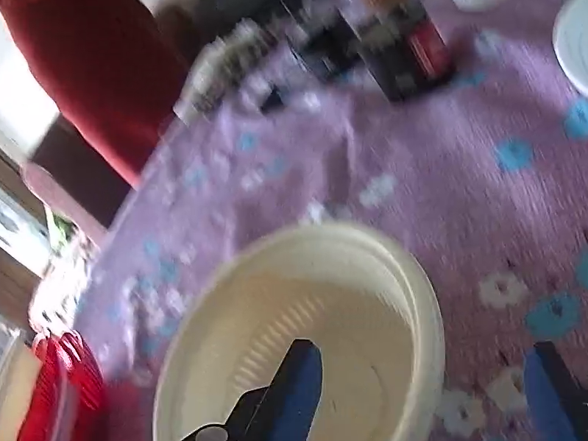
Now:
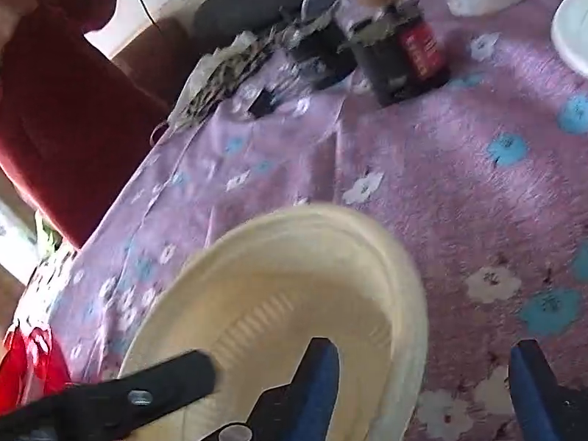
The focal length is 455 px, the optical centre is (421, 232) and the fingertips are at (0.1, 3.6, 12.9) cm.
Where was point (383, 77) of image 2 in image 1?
[389, 74]
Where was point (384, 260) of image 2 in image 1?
[400, 272]
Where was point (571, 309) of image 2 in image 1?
[573, 314]
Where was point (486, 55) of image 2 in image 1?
[491, 52]
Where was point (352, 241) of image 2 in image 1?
[370, 254]
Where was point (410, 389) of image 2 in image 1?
[430, 389]
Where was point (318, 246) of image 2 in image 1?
[337, 258]
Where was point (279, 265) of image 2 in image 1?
[303, 279]
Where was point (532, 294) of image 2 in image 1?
[537, 299]
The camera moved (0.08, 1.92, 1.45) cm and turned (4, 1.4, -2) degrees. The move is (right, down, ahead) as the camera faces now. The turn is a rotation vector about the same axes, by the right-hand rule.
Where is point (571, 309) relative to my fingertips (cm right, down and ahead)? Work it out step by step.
In image 1: (573, 314)
Lens distortion: small
Corrected for the turn = (573, 314) rotated by (-4, -1.4, 2) degrees = (559, 352)
Disparity in y = 352 − 309 = 43 px
Pixels from centre = 352 − 232 = 120 px
Depth = (focal length × move down − pixels from centre × move ahead) / disparity = (455 × 1.92 − 120 × 1.45) / 43 = (873.6 − 174) / 43 = 699.6 / 43 = 16.3 cm
Right of the camera ≈ 5.7 cm
Down from the camera ≈ 2.9 cm
From the fingertips = (right, down, depth) − fingertips = (5.7, 2.9, 16.3) − (0.1, 3.6, 12.9) = (5.6, -0.7, 3.4) cm
Is that point where the fingertips would close? no
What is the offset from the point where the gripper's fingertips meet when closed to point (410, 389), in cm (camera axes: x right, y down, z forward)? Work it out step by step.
In image 1: (430, 389)
Lens distortion: too large to triangulate
Depth ≈ 11.2 cm
Right of the camera = (x − centre x) × depth / focal length = (410 − 421) × 11.2 / 455 = -0.3 cm
Down from the camera = (y − centre y) × depth / focal length = (389 − 232) × 11.2 / 455 = 3.9 cm
From the fingertips = (right, down, depth) − fingertips = (-0.3, 3.9, 11.2) − (0.1, 3.6, 12.9) = (-0.4, 0.3, -1.7) cm
Is that point where the fingertips would close? yes
